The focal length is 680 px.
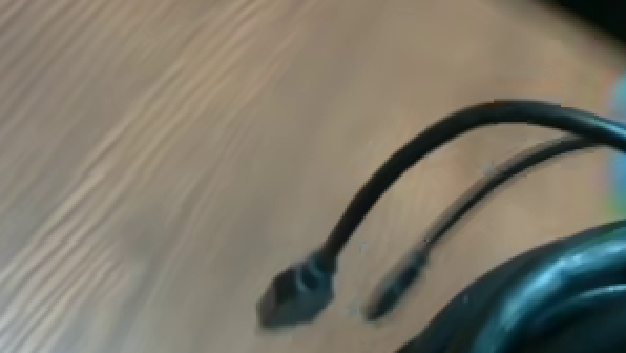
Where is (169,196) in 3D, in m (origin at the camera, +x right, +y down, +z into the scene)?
(-0.100, 0.015, 0.514)

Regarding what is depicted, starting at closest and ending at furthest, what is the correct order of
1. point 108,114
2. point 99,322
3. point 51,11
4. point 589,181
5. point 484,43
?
point 99,322 → point 108,114 → point 51,11 → point 589,181 → point 484,43

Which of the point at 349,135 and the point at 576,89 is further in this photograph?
the point at 576,89

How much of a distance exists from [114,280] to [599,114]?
1.825 ft

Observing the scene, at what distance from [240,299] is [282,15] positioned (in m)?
0.296

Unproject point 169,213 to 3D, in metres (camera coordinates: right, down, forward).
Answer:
(-0.099, 0.027, 0.506)

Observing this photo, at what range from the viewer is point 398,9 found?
2.393 ft

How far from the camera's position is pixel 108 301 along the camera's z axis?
17.98 inches

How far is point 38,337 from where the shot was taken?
43.2cm

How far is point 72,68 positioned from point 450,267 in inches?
13.01

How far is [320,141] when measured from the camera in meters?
0.588

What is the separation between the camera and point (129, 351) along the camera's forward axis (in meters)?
0.441

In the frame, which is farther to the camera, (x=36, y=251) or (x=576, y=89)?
(x=576, y=89)

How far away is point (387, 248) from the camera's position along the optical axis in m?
0.547

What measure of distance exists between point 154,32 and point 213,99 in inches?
3.07

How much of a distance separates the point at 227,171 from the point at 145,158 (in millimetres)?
59

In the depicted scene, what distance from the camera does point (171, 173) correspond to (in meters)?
0.526

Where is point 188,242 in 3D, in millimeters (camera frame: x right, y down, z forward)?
(-85, 47, 497)

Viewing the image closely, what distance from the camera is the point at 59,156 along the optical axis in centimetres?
50.5

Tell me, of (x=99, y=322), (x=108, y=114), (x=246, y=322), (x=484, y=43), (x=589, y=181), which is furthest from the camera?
(x=484, y=43)

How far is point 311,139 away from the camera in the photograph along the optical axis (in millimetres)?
587

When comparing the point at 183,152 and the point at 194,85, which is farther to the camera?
the point at 194,85

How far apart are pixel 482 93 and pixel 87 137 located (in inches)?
15.03
